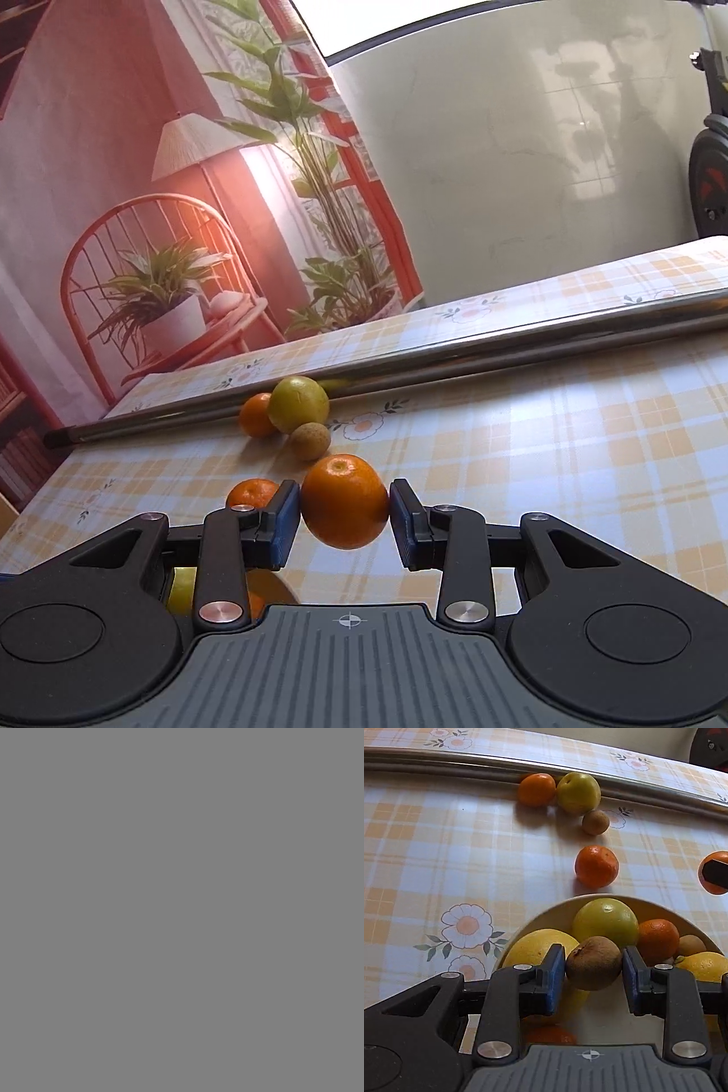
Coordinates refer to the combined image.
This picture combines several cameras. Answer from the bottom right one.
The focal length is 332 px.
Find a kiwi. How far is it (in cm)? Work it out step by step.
Pixel: (593, 963)
Endpoints: (573, 986), (615, 944)
Apparent size = √((615 − 573)² + (986 − 944)²) = 59 px
Real size ≈ 2.6 cm
Depth = focal length × real size / apparent size = 332 × 2.6 / 59 = 14.6 cm
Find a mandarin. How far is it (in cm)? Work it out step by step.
Pixel: (596, 866)
Endpoints: (574, 867), (619, 867)
Apparent size = 619 − 574 = 45 px
Real size ≈ 3.8 cm
Depth = focal length × real size / apparent size = 332 × 3.8 / 45 = 28.0 cm
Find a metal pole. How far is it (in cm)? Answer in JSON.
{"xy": [421, 755], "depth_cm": 30.4}
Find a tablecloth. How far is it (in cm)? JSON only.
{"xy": [377, 859], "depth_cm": 23.8}
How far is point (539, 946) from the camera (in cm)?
17.6
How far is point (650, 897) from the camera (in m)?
0.31
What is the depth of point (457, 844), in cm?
27.8
